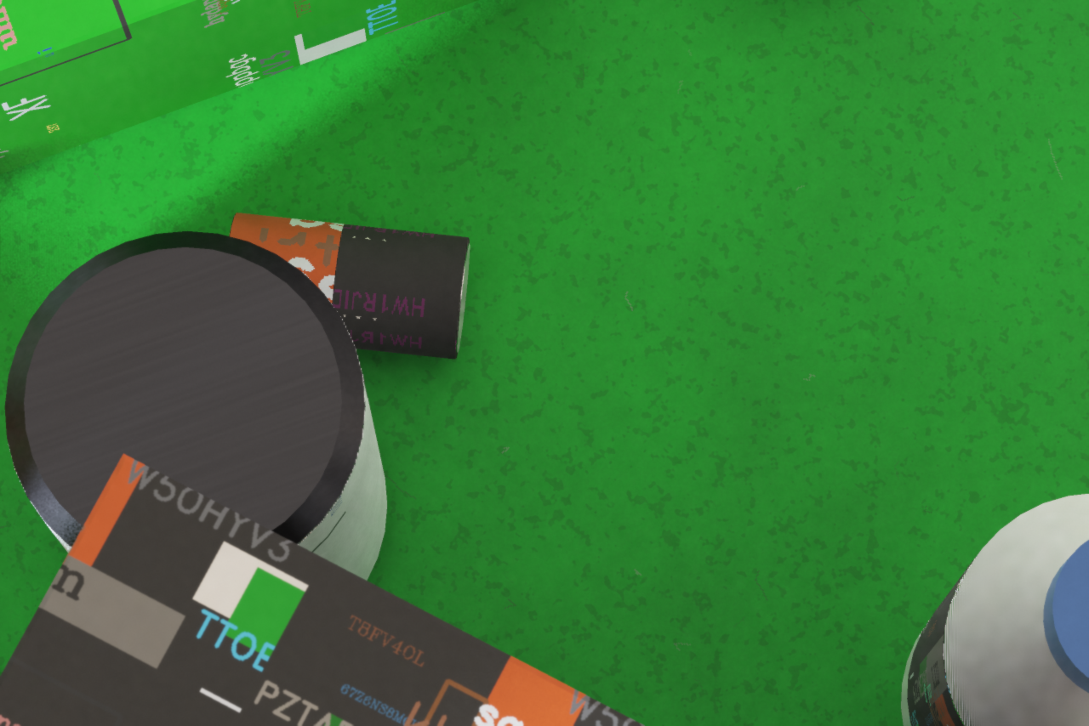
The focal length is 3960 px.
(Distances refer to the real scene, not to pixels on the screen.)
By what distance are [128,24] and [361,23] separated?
73 millimetres

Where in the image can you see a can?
(200, 393)

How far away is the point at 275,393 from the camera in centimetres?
72.2

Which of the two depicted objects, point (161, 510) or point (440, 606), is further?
point (440, 606)

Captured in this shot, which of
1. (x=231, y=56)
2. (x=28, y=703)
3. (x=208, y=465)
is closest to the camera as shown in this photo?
(x=28, y=703)

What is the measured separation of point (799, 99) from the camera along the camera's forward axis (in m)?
0.860

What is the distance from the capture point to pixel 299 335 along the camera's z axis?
724 millimetres

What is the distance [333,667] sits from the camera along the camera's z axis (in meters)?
0.512

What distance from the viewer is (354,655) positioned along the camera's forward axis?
513 mm

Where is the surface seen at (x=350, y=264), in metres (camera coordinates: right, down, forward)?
(-0.040, -0.020, 0.826)

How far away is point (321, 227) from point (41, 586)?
0.097 meters

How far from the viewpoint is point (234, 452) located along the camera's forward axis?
720 millimetres

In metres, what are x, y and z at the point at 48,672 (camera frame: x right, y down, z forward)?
(-0.064, 0.040, 0.512)

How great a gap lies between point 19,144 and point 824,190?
173 millimetres

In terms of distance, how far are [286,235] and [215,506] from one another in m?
0.315

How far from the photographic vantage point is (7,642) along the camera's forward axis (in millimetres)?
836

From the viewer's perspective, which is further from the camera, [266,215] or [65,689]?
[266,215]

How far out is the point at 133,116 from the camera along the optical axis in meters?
0.850
